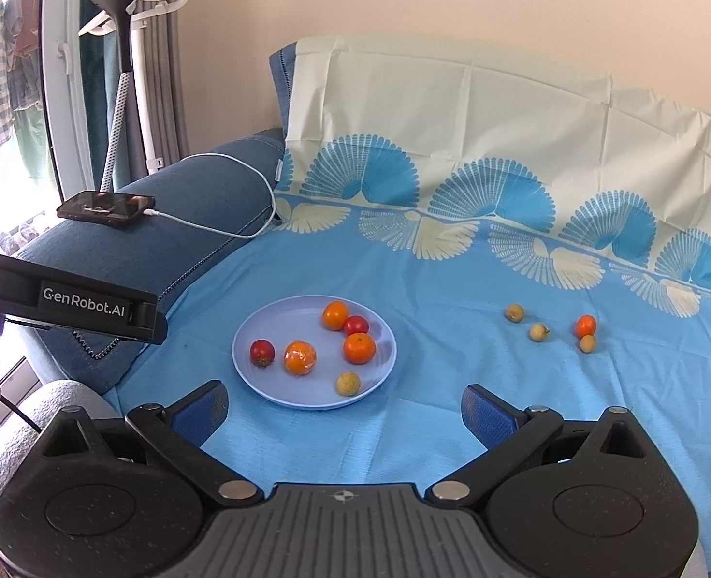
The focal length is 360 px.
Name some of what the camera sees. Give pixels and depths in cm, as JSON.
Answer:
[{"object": "tomatoes", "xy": [262, 352], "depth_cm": 40.7}, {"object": "sheet", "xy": [446, 411], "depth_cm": 36.9}, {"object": "plate", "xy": [272, 387], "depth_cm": 38.7}]

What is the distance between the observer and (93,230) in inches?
14.94

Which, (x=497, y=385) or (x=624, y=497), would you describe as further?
(x=497, y=385)

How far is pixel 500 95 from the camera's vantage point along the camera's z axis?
2.064 ft

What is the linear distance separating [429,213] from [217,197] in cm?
42.8

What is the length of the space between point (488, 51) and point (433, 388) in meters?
0.67

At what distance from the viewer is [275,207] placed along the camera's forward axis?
77.9 centimetres

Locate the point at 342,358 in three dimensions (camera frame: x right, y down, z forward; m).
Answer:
(-0.015, 0.084, 0.434)

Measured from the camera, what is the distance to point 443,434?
34.5cm

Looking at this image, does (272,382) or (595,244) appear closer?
(272,382)

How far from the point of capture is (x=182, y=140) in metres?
1.04

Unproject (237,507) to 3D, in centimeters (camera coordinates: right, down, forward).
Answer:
(-2.0, 3.7, 5.2)

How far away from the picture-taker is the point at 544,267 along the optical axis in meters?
0.63

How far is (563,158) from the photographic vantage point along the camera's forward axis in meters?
0.64

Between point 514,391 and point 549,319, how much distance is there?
0.583 feet

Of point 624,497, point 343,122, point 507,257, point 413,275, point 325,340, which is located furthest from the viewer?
point 343,122

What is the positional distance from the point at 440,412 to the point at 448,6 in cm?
85.5

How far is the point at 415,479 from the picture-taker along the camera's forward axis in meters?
0.30
